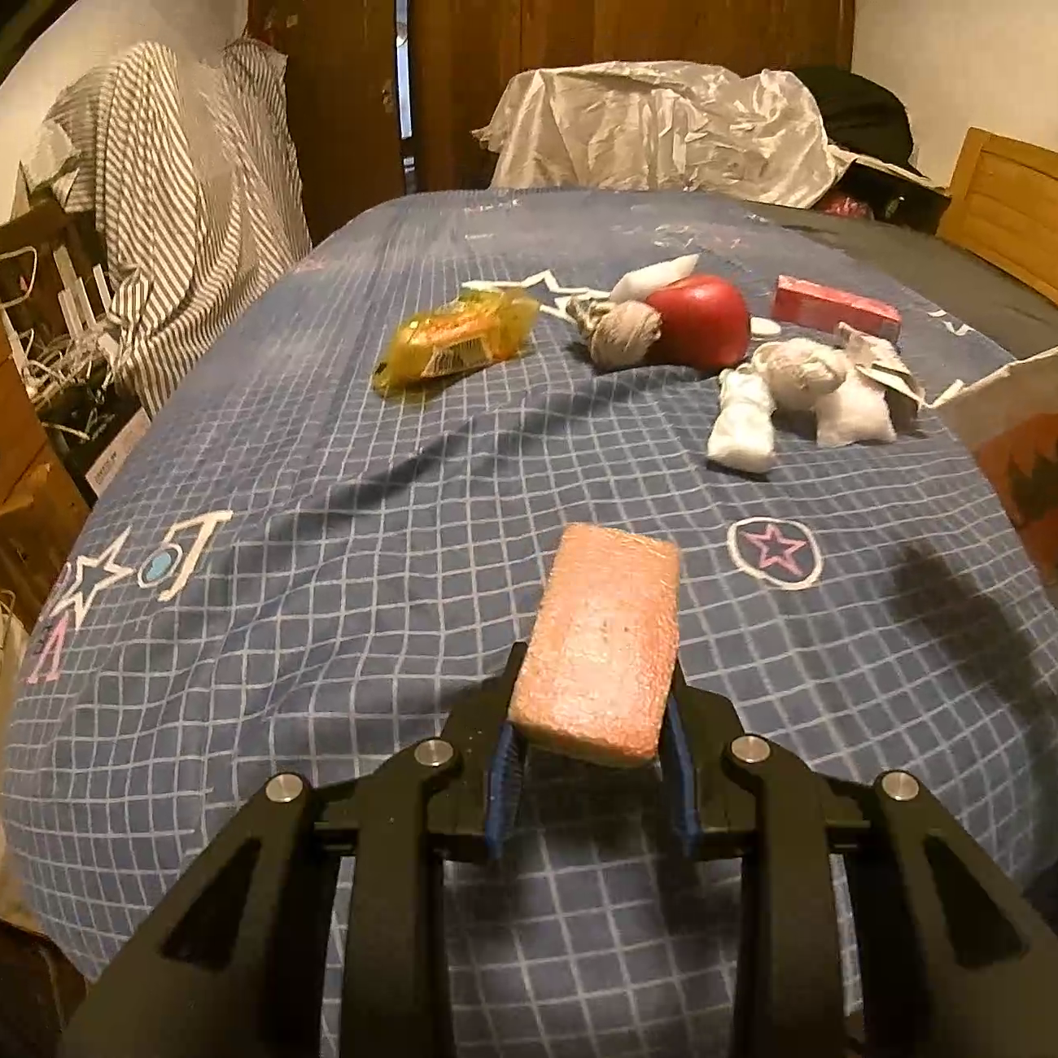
I'm curious how wide the sponge is.
30 millimeters
I'd like to know which is nearer the camera: the bed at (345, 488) or the sponge.
the sponge
